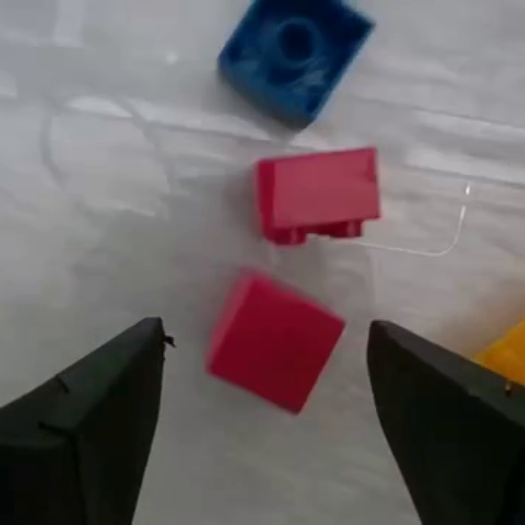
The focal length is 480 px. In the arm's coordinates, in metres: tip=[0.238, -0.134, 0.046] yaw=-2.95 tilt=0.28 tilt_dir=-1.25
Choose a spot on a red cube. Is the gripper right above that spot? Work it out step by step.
Red cube: at (271, 340)
Going straight down, the gripper lands at: (264, 321)
Error right in the image: about 0.002 m
Error up in the image: about -0.005 m
Image right, in the arm's axes = (cos(yaw), sin(yaw)) = (cos(-2.95), sin(-2.95)) = (-0.982, -0.190)
Image up, in the arm's axes = (-sin(yaw), cos(yaw)) = (0.190, -0.982)
Move = error right * image right + error up * image up = 0.002 * (-0.982, -0.190) + (-0.005) * (0.190, -0.982) = (-0.003, 0.005) m
Goal = tip + move = (0.238, -0.134) + (-0.003, 0.005) = (0.235, -0.129) m
Length of the move = sqrt((-0.003)^2 + 0.005^2) = 0.006 m
Lined up (within 0.02 m)? 0.006 < 0.02, so yes
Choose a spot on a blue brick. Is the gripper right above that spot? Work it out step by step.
Blue brick: at (296, 53)
Going straight down, the gripper lands at: (264, 321)
Error right in the image: about 0.009 m
Error up in the image: about 0.077 m
Image right, in the arm's axes = (cos(yaw), sin(yaw)) = (cos(-2.95), sin(-2.95)) = (-0.982, -0.190)
Image up, in the arm's axes = (-sin(yaw), cos(yaw)) = (0.190, -0.982)
Move = error right * image right + error up * image up = 0.009 * (-0.982, -0.190) + 0.077 * (0.190, -0.982) = (0.006, -0.077) m
Goal = tip + move = (0.238, -0.134) + (0.006, -0.077) = (0.244, -0.211) m
Length of the move = sqrt(0.006^2 + (-0.077)^2) = 0.077 m
Lined up (within 0.02 m)? 0.077 >= 0.02, so no
